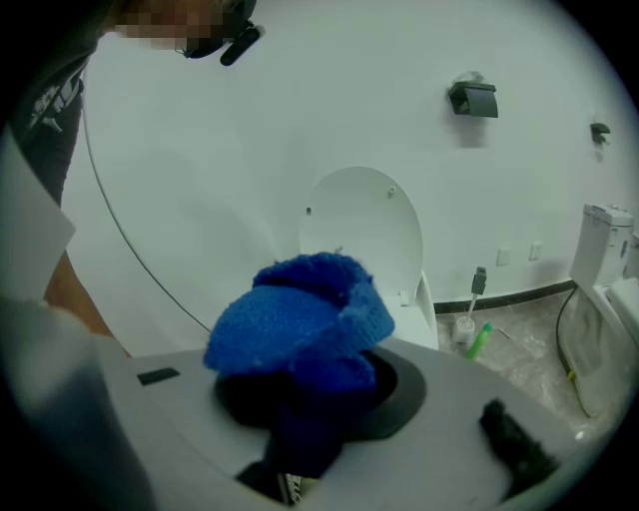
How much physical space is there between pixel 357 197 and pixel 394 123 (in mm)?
401

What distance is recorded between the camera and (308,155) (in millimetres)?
628

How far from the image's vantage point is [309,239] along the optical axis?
492mm

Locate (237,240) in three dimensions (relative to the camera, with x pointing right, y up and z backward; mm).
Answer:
(-430, 75, -716)

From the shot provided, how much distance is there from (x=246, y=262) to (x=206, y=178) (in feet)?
1.54

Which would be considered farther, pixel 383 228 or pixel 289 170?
pixel 289 170

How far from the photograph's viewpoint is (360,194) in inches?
15.24

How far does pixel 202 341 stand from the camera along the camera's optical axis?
44.9 centimetres

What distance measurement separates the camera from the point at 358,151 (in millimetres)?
545

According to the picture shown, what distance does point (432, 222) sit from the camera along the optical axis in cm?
56.0

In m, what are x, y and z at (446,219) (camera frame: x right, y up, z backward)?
(0.541, 0.153, -0.528)

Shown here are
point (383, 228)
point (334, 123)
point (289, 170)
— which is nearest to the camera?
point (383, 228)

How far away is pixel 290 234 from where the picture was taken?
87.1cm

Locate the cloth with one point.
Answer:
(300,318)

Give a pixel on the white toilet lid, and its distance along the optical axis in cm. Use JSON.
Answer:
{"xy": [363, 234], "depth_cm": 42.2}

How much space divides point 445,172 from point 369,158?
0.31 m

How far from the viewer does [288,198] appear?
76.8cm

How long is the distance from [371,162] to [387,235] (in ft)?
1.20

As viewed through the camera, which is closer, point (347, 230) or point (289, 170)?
point (347, 230)
